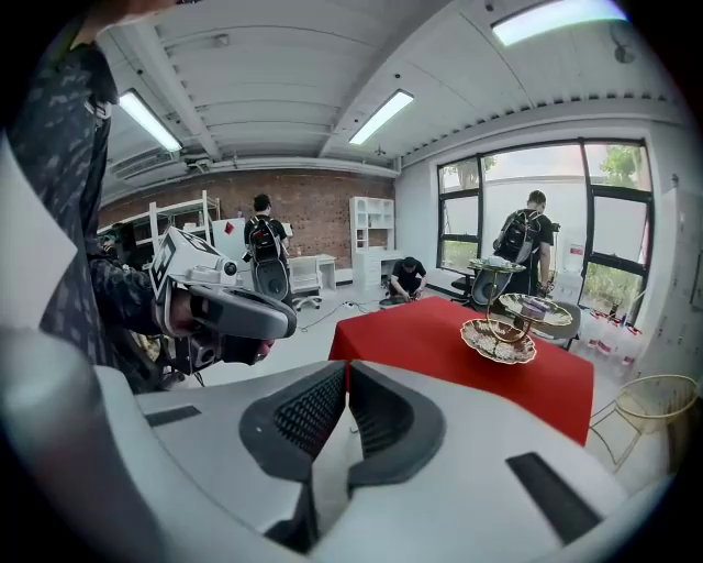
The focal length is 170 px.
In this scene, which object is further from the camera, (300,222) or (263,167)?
(300,222)

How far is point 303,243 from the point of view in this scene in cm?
334.3

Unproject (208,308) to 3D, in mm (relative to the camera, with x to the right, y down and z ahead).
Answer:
(-126, 27, 121)

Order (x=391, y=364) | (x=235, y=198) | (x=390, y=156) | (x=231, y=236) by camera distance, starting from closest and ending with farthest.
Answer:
(x=391, y=364), (x=231, y=236), (x=235, y=198), (x=390, y=156)

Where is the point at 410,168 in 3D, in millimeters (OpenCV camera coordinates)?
(1400, -2508, 3296)

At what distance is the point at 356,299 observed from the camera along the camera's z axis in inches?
117.48

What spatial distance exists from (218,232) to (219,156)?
1.538m

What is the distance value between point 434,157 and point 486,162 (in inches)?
39.86

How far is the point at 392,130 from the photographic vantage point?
2.238 m

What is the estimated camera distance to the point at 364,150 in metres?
2.968

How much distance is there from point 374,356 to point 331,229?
131.03 inches

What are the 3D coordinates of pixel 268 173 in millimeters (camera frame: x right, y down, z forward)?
(-1567, -2045, 2747)

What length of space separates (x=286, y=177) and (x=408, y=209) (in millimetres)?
2747

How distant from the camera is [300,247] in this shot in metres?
3.343

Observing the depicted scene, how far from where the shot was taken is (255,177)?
267.0 cm

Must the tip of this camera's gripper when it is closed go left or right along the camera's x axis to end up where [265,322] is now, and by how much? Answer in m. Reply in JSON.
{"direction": "left", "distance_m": 0.062}

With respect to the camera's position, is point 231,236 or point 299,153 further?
point 299,153

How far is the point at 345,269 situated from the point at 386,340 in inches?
131.05

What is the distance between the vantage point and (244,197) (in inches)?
105.52

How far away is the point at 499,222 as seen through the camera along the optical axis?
6.958ft

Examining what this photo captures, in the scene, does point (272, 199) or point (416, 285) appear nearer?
point (416, 285)

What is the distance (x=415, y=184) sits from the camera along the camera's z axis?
10.683 feet

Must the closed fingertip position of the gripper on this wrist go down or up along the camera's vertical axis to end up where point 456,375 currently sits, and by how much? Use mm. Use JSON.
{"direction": "down", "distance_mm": 205}

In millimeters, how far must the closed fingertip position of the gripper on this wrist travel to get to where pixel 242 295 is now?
142

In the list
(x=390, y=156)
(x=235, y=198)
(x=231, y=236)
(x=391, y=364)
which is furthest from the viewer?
(x=390, y=156)

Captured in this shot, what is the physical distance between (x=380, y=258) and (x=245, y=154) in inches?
137.28

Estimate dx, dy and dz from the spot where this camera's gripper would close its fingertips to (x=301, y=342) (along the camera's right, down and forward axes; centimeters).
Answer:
(-54.7, 69.5, 172.4)
